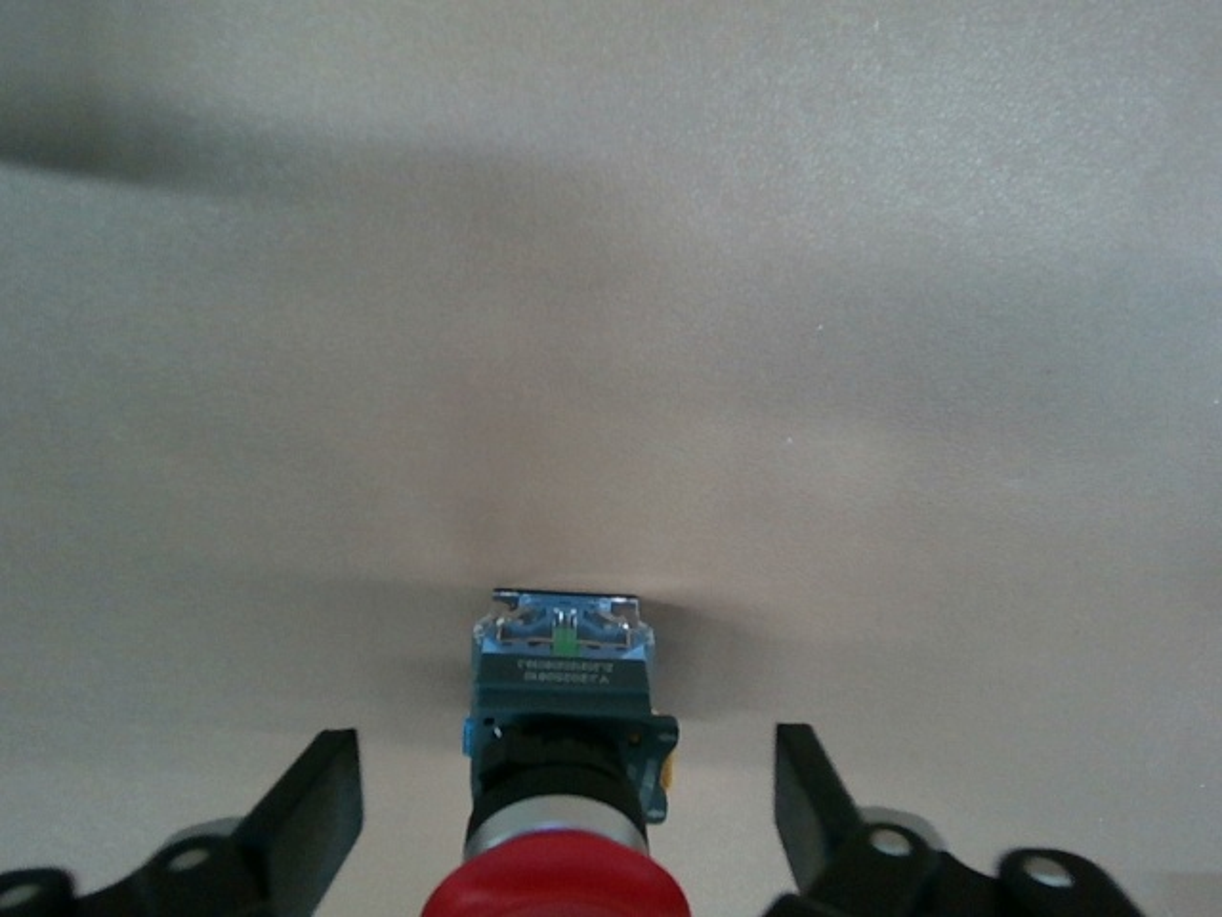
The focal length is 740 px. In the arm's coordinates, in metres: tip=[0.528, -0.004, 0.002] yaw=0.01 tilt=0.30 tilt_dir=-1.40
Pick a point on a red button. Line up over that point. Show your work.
Red button: at (545, 874)
Going straight down, the gripper lands at: (570, 693)
Gap right in the picture ≈ -0.003 m
Gap up in the picture ≈ 0.018 m (measured in the arm's xy plane; from this camera angle, the point appears below the landing spot)
Picture right, in the arm's axes = (cos(yaw), sin(yaw)) = (cos(0.01), sin(0.01)) = (1.000, 0.010)
Picture up, in the arm's axes = (-sin(yaw), cos(yaw)) = (-0.010, 1.000)
Move = gap right * picture right + gap up * picture up = -0.003 * (1.000, 0.010) + 0.018 * (-0.010, 1.000) = (-0.003, 0.018) m
New position = tip + move = (0.528, -0.004) + (-0.003, 0.018) = (0.525, 0.014) m
Length of the move = sqrt((-0.003)^2 + 0.018^2) = 0.018 m
Lined up before moving (within 0.02 m)? 0.018 < 0.02, so yes
